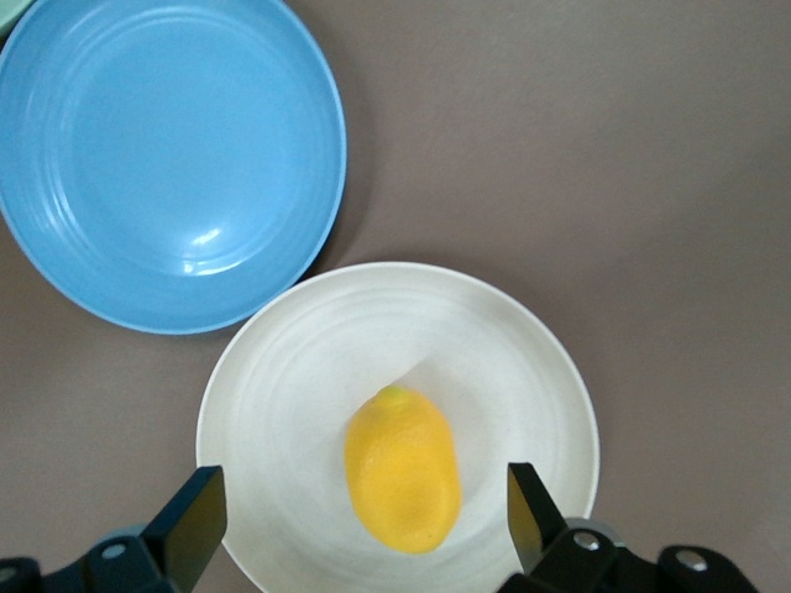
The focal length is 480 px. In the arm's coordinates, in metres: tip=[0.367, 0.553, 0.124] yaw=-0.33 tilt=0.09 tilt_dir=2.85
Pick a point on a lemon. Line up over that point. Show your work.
Lemon: pixel (399, 456)
Spot straight below the gripper: (392, 390)
Gap right in the image ~ 0.006 m
Gap up in the image ~ -0.024 m
Image right, in the arm's axes = (cos(yaw), sin(yaw)) = (cos(-0.33), sin(-0.33)) = (0.946, -0.324)
Image up, in the arm's axes = (-sin(yaw), cos(yaw)) = (0.324, 0.946)
Move = gap right * image right + gap up * image up = 0.006 * (0.946, -0.324) + (-0.024) * (0.324, 0.946) = (-0.002, -0.025) m
New position = tip + move = (0.367, 0.553) + (-0.002, -0.025) = (0.365, 0.528) m
Length of the move = sqrt((-0.002)**2 + (-0.025)**2) = 0.025 m
Lined up already (within 0.02 m)? 0.025 >= 0.02, so no
